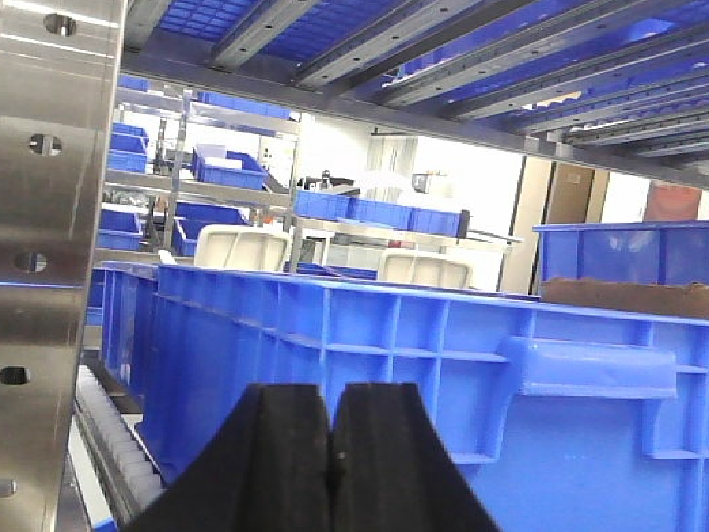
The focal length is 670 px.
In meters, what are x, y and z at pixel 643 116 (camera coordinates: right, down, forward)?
(0.472, -0.247, 1.126)

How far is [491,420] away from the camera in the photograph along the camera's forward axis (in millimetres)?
341

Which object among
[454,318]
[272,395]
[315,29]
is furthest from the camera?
[315,29]

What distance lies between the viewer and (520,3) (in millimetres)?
713

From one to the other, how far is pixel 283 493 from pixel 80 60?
0.776 feet

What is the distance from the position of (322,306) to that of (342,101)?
30.71 inches

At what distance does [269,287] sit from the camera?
1.090 ft

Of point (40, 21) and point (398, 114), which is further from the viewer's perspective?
point (398, 114)

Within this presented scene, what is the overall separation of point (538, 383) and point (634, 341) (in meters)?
0.088

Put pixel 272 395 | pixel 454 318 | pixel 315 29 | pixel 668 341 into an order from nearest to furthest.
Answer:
pixel 272 395
pixel 454 318
pixel 668 341
pixel 315 29

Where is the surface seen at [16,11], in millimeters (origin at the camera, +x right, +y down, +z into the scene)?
(-131, -99, 252)

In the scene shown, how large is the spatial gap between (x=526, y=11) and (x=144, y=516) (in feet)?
2.622

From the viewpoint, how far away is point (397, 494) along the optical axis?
83 mm

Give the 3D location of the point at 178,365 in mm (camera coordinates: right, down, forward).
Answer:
(-131, 74, 498)

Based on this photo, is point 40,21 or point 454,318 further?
point 454,318

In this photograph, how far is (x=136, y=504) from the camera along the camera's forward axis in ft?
1.544

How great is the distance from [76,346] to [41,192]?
2.72 inches

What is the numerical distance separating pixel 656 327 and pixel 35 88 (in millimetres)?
346

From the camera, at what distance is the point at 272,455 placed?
9.2cm

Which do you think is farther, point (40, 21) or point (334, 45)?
point (334, 45)

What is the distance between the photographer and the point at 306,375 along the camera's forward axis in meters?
0.296

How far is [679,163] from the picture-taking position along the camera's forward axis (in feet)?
4.518

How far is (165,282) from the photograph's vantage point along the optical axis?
21.60 inches
